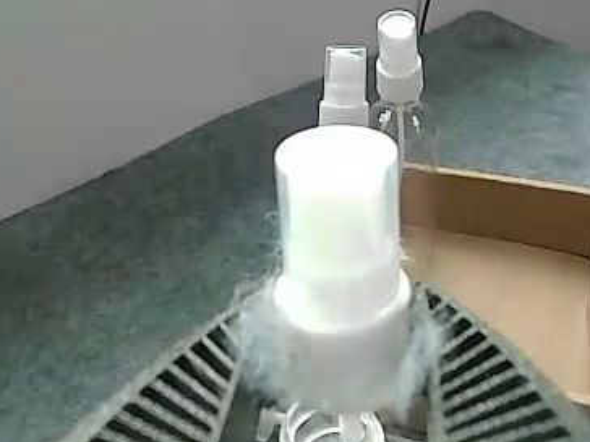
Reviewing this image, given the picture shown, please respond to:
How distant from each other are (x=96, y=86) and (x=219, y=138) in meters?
0.118

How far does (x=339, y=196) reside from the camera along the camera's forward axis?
4.15 inches

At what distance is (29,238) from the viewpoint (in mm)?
525

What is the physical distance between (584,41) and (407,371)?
3.209 feet

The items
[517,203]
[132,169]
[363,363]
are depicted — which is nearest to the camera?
[363,363]

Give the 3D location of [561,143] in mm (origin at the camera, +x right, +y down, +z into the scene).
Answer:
(222, -65, 603)

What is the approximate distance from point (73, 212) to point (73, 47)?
121 mm

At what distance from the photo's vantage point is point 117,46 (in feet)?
1.819

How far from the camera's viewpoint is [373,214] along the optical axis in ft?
0.355

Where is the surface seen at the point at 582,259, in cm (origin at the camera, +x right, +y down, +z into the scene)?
(19.2, 2.6, 48.5)

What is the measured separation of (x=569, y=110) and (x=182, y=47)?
345mm

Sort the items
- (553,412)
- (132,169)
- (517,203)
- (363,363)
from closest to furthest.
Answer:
(553,412) → (363,363) → (517,203) → (132,169)

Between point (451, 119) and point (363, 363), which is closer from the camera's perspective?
point (363, 363)

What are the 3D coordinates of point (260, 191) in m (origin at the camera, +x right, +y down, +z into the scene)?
(-0.027, -0.022, 0.560)

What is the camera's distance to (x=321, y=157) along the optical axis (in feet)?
0.355

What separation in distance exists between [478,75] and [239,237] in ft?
1.128

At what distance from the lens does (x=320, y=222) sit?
10.8 cm

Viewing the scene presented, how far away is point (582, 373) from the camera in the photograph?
0.404 metres

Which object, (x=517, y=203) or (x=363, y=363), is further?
(x=517, y=203)

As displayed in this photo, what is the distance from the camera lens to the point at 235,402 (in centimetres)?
10.8

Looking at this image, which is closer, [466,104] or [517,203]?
[517,203]

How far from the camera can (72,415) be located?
0.389 m

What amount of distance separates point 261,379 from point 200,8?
518mm
